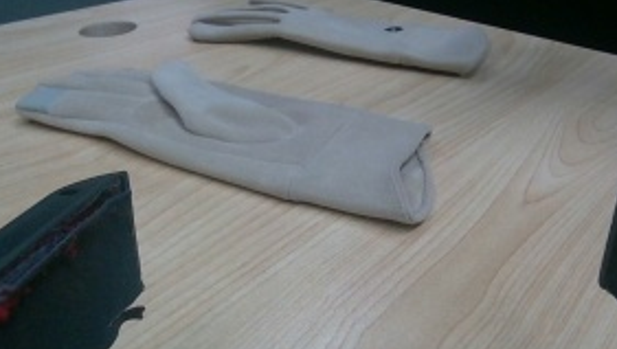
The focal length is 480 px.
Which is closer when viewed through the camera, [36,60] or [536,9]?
[36,60]

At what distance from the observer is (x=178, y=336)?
0.518 ft

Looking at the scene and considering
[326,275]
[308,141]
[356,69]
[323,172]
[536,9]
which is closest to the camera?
[326,275]

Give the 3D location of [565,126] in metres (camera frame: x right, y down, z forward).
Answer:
(0.153, -0.029, 0.277)

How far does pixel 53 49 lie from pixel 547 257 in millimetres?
395

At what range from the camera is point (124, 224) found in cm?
8.8

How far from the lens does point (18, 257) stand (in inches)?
2.54

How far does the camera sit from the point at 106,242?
0.269 ft

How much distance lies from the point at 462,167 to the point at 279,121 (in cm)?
10.6

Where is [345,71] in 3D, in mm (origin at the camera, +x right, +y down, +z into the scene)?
(28, -76, 350)

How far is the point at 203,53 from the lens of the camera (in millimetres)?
385

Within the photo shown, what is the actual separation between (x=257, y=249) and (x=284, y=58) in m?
0.217

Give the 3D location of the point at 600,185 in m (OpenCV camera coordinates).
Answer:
(0.142, 0.005, 0.226)

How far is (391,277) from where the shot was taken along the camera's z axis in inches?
7.06

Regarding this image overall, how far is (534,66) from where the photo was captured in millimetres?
355

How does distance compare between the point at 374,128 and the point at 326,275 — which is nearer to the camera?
the point at 326,275

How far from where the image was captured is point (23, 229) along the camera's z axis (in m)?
0.071

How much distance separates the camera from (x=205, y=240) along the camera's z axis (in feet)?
0.650

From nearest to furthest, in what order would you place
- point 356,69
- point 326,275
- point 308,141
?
point 326,275, point 308,141, point 356,69

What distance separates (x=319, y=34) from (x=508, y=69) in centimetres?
14.7

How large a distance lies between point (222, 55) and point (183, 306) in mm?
253

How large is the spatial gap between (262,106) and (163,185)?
83 millimetres
